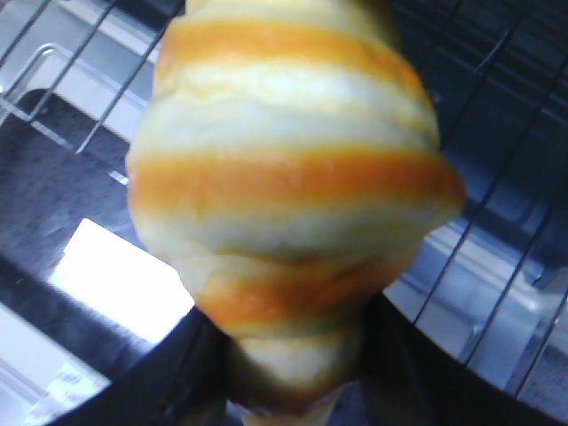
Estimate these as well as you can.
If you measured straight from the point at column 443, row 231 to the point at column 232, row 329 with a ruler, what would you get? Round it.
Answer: 14 centimetres
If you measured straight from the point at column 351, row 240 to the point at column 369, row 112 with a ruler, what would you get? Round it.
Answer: 2 centimetres
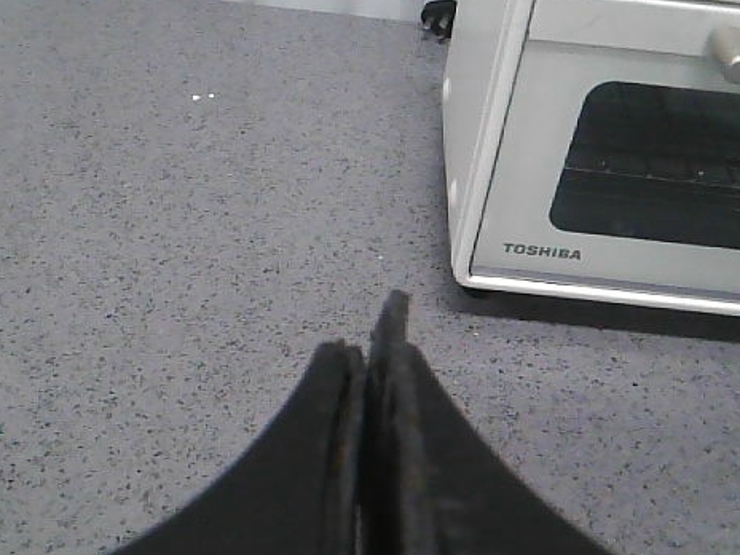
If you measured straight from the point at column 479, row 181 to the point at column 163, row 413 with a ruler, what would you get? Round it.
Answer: 19 centimetres
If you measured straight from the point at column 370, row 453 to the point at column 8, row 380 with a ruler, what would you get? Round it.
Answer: 32 centimetres
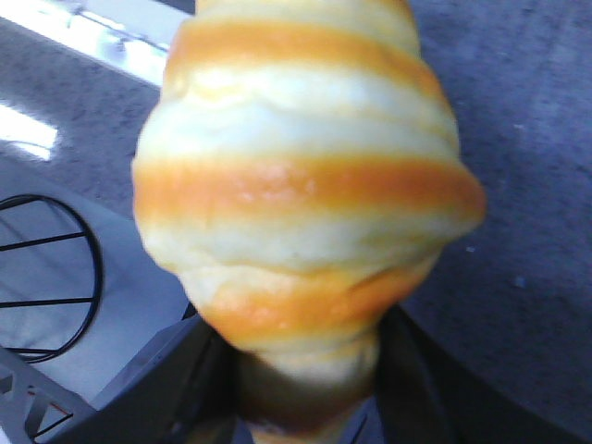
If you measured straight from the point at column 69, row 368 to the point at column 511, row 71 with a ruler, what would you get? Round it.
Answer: 133 centimetres
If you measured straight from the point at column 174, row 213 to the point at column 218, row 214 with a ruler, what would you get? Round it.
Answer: 1 centimetre
